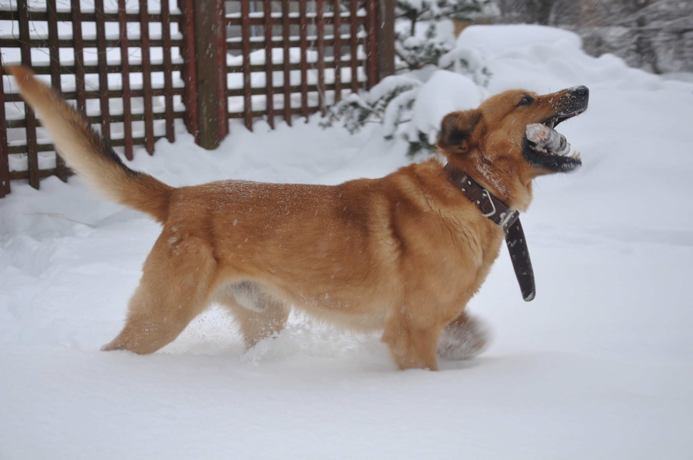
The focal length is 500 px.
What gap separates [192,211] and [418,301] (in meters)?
1.20

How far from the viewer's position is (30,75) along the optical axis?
7.91 ft

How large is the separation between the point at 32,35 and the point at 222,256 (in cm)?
504

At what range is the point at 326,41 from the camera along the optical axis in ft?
24.9

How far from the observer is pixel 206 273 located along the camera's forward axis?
2.43 m

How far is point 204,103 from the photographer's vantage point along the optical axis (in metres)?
6.64

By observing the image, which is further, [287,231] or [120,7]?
[120,7]

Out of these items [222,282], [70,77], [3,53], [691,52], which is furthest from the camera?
[691,52]

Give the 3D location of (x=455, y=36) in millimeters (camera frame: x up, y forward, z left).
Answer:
(3624, 9445, -2045)

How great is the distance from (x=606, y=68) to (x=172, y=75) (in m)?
7.28

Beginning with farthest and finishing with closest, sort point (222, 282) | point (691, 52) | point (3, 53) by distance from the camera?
point (691, 52)
point (3, 53)
point (222, 282)

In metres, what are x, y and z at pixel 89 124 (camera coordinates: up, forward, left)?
(0.55, 2.62, 1.33)

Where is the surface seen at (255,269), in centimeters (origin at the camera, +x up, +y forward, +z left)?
(-20, 252, 46)

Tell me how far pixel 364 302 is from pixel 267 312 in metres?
0.68

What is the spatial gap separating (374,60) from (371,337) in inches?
227

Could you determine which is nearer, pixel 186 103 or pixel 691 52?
pixel 186 103

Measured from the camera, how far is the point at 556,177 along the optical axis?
6012 mm

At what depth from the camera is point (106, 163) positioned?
102 inches

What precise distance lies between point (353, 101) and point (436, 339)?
508 centimetres

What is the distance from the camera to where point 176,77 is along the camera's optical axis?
6832 millimetres

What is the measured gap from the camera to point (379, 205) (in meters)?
2.62

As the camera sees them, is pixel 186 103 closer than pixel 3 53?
No

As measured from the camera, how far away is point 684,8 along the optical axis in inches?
342
